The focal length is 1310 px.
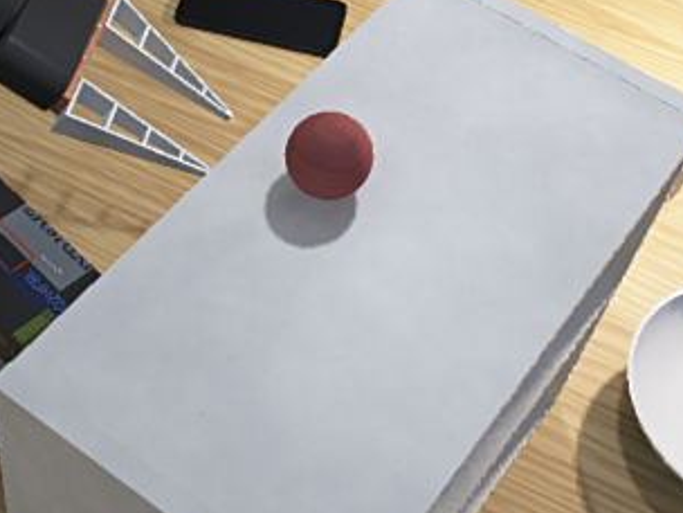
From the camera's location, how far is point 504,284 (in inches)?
24.67

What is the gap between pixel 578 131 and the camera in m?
0.692

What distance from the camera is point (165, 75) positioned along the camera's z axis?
900mm

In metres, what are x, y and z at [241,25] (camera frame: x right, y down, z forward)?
(-0.087, -0.200, 1.130)

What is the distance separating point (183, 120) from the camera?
1.068 m

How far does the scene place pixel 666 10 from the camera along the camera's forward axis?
4.033 feet

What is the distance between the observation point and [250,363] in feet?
1.905

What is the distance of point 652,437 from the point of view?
0.902 m

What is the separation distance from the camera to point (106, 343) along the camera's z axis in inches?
22.67

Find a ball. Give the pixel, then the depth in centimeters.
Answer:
(329, 156), 60.9 centimeters
